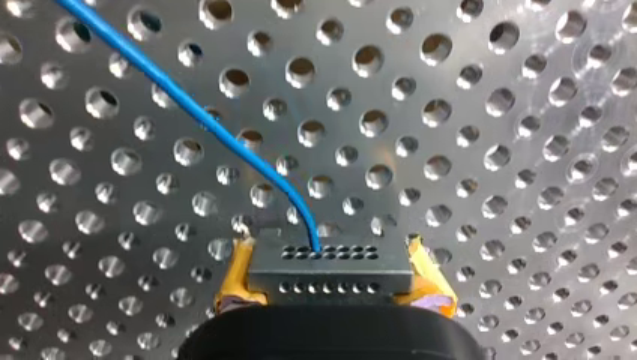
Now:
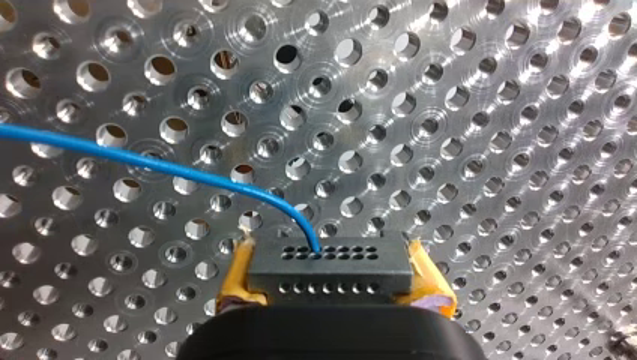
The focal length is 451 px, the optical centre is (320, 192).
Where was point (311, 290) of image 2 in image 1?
moved
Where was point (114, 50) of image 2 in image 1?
out of view
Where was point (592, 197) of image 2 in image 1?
out of view
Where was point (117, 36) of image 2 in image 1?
out of view
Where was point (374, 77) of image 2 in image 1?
out of view
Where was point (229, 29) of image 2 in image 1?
out of view
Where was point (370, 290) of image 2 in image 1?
moved
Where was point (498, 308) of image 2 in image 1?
out of view
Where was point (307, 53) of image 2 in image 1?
out of view
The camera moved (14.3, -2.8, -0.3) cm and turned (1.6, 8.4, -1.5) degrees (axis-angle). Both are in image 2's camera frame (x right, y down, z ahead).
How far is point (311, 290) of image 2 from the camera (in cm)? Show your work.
Same point in image 1: it moved, so can't triangulate
Depth ≈ 11.5 cm
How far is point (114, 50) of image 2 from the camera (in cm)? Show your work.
Same point in image 1: out of view, so can't triangulate
Depth ≈ 13.7 cm
